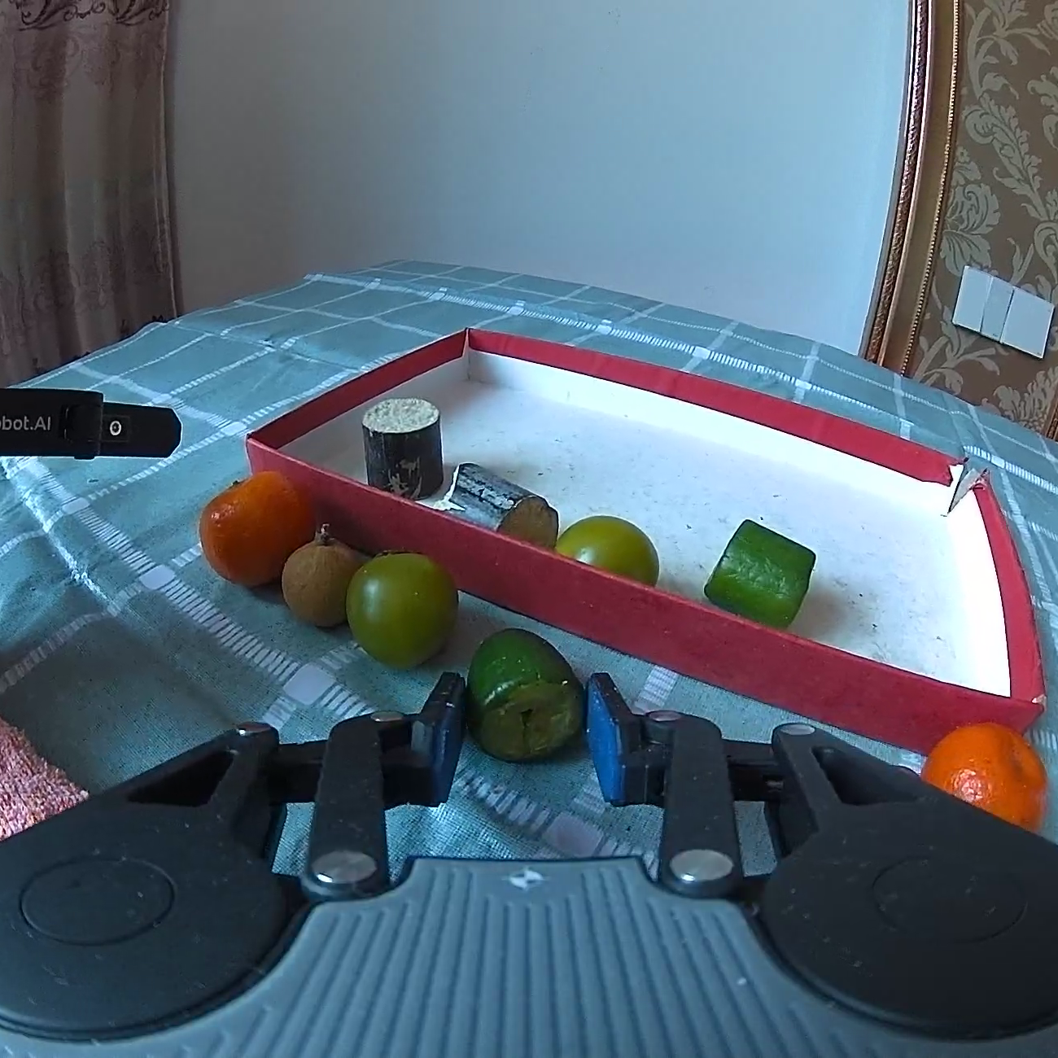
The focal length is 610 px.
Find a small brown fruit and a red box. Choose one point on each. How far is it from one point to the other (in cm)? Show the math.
Small brown fruit: at (316, 574), depth ≈ 18.1 cm
Red box: at (953, 655), depth ≈ 19.2 cm
Difference in the image plane ≈ 23.5 cm
Depth difference = 19.2 - 18.1 = 1.1 cm
Total distance = √(difference in the image plane² + depth difference²) = √(23.5² + 1.1²) = 23.5 cm
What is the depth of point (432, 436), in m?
0.244
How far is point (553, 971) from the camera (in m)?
0.042
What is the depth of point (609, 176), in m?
0.733
